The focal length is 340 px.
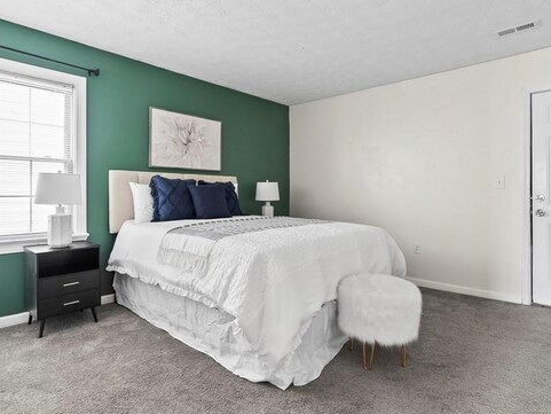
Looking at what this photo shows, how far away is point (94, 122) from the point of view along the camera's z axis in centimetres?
336

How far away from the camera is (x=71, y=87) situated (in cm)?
322

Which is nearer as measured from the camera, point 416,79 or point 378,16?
point 378,16

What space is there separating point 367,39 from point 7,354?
3.78 m

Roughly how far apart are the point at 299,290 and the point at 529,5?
2.72 meters

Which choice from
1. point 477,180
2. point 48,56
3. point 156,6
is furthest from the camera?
point 477,180

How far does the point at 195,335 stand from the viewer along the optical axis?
259 centimetres

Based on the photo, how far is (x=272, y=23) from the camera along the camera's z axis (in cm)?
284

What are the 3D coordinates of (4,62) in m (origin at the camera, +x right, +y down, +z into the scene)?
(-2.25, -1.20, 2.82)

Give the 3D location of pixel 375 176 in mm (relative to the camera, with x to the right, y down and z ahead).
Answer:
(1343, -421, 4610)

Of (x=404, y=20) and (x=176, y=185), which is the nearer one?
(x=404, y=20)

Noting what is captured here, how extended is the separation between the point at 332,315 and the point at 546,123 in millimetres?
2917

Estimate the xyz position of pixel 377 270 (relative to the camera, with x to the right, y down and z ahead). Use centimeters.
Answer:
(84, 52, 285)

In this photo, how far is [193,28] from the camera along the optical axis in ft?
9.57

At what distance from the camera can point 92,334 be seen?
2726 mm

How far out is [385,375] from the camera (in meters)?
2.12

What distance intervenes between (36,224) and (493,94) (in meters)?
4.69

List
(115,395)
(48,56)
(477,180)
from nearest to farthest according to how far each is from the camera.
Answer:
(115,395), (48,56), (477,180)

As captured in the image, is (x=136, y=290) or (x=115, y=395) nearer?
(x=115, y=395)

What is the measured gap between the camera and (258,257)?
6.79 ft

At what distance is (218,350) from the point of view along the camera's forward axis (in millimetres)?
2372

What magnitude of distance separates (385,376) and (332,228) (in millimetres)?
1109

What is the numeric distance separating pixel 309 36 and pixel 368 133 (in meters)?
1.91
